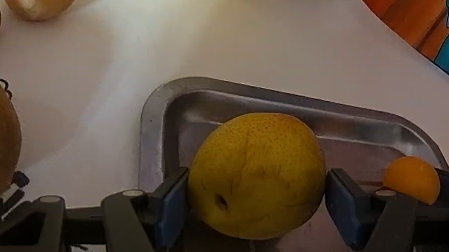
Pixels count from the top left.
(1) How wide does the hand have to open to take the yellow pear near (x=256, y=174)? Report lengths in cm. Just the number.
Solution: 4.7
